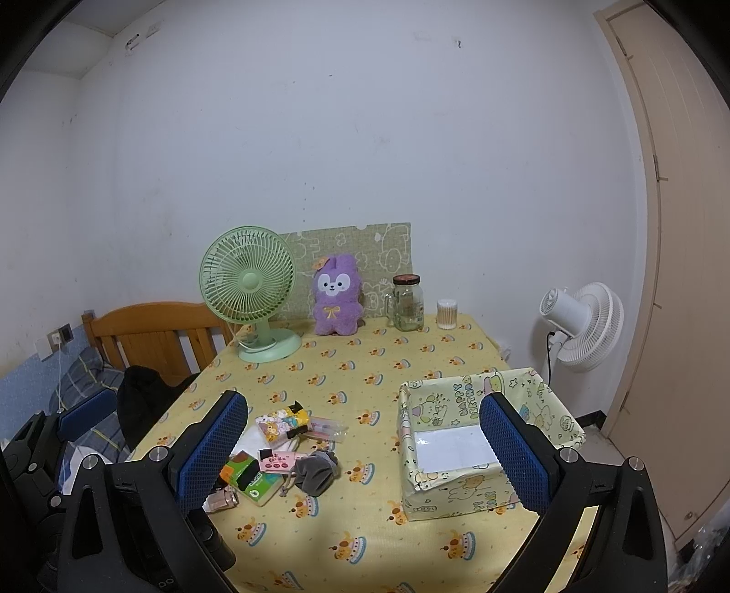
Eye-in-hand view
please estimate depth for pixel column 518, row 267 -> 79.0 cm.
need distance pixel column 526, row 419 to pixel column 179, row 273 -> 103.7 cm.
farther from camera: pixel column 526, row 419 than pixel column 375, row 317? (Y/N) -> N.
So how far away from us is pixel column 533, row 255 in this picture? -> 77.4 cm.
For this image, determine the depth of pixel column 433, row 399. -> 35.5 cm.
